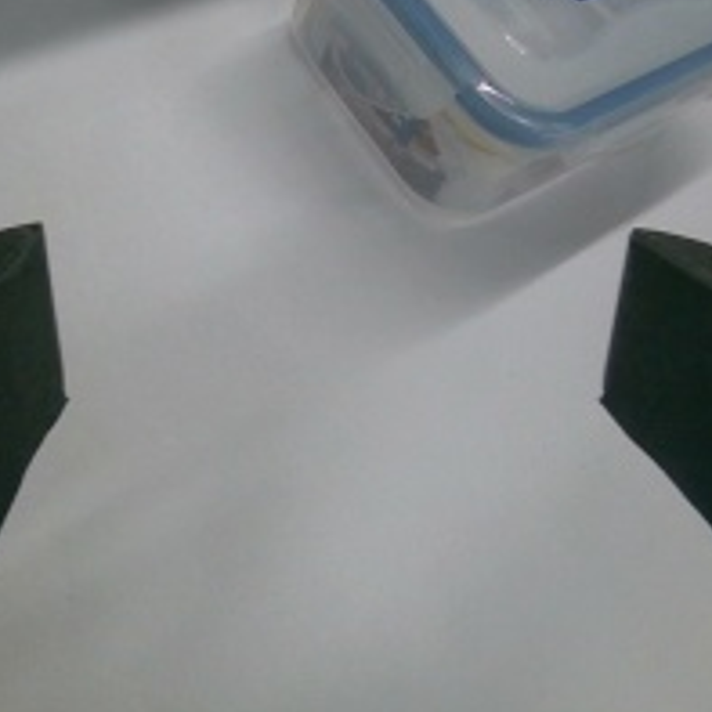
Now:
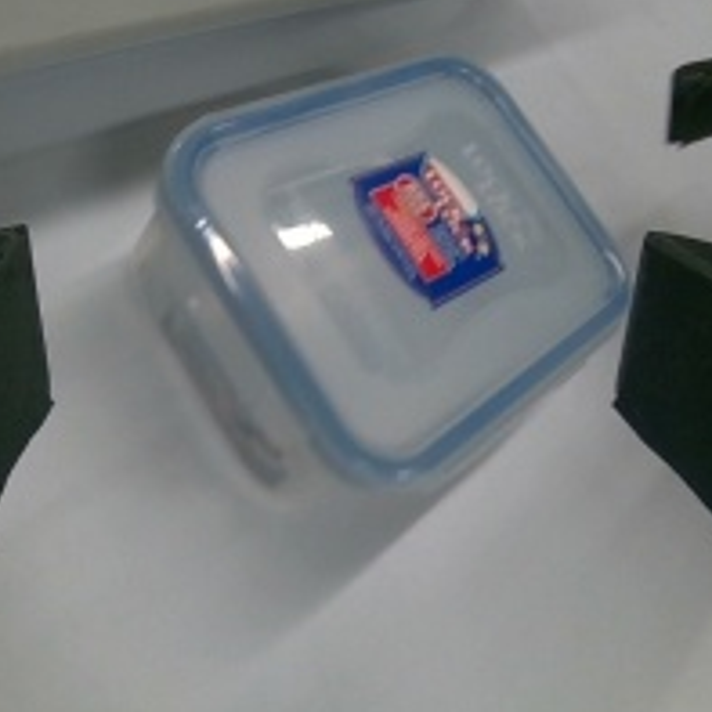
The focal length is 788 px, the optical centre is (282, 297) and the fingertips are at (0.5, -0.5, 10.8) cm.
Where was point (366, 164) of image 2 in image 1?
out of view
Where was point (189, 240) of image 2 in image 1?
out of view
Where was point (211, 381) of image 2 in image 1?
[368, 101]
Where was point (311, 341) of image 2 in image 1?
[456, 16]
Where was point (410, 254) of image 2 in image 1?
out of view
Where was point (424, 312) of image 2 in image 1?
[569, 2]
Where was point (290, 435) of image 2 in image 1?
[439, 94]
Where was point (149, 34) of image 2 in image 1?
out of view
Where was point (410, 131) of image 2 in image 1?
out of view
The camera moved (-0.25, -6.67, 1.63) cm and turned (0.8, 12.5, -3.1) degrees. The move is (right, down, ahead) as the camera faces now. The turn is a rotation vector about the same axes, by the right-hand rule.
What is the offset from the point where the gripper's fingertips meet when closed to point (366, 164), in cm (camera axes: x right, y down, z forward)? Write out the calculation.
In image 1: out of view, so can't triangulate
Depth by eye ≈ 18.9 cm
Right of the camera = (x - centre x) × depth / focal length = (366 - 282) × 18.9 / 788 = 2.0 cm
Down from the camera = (y - centre y) × depth / focal length = (164 - 297) × 18.9 / 788 = -3.2 cm
From the fingertips = (right, down, depth) - fingertips = (2.0, -3.2, 18.9) - (0.5, -0.5, 10.8) = (1.5, -2.7, 8.1) cm
Is that point where the fingertips would close? no
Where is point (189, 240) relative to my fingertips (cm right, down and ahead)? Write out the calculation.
In image 1: out of view, so can't triangulate
Depth by eye ≈ 16.1 cm
Right of the camera = (x - centre x) × depth / focal length = (189 - 282) × 16.1 / 788 = -1.9 cm
Down from the camera = (y - centre y) × depth / focal length = (240 - 297) × 16.1 / 788 = -1.2 cm
From the fingertips = (right, down, depth) - fingertips = (-1.9, -1.2, 16.1) - (0.5, -0.5, 10.8) = (-2.4, -0.7, 5.3) cm
Is that point where the fingertips would close? no
